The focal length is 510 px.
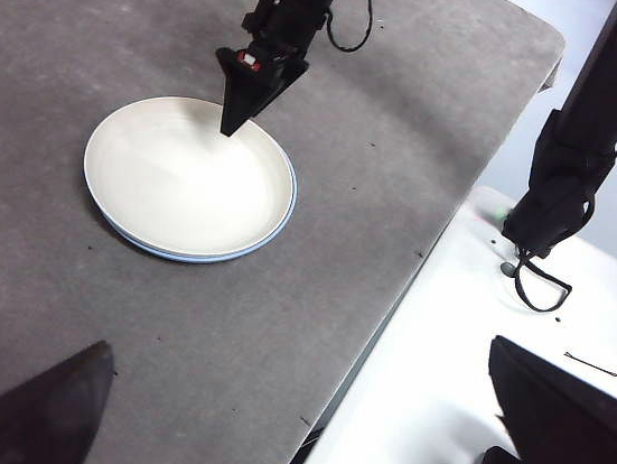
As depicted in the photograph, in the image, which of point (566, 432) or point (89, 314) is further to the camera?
point (89, 314)

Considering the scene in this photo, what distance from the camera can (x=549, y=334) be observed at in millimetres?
528

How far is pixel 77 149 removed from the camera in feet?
1.75

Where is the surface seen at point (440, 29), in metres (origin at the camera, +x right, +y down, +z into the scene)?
(0.216, -0.331, 0.837)

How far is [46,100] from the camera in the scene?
0.56 m

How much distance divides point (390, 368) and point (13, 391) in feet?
1.34

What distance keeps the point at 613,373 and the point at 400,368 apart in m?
0.23

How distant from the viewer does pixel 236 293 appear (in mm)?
477

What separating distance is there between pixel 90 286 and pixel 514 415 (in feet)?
1.35

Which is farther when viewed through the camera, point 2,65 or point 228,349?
point 2,65

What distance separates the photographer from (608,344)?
536 millimetres

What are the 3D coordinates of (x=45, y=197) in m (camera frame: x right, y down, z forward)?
(-0.253, -0.033, 0.488)

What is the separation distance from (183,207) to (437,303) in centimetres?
27.6

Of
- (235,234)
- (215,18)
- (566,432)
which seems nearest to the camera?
(566,432)

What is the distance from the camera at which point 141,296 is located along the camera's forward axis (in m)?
0.45

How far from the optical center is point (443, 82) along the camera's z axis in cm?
75.4

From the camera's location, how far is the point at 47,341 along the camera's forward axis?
41.2 centimetres

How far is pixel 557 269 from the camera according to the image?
581 millimetres

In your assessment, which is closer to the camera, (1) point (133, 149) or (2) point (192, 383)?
(2) point (192, 383)

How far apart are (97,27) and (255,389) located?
50.6cm

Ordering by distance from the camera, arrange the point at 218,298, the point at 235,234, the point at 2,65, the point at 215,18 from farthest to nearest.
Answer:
the point at 215,18, the point at 2,65, the point at 235,234, the point at 218,298

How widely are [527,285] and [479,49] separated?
17.47 inches

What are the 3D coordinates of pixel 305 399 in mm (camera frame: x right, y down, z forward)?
(-3, 143, 435)
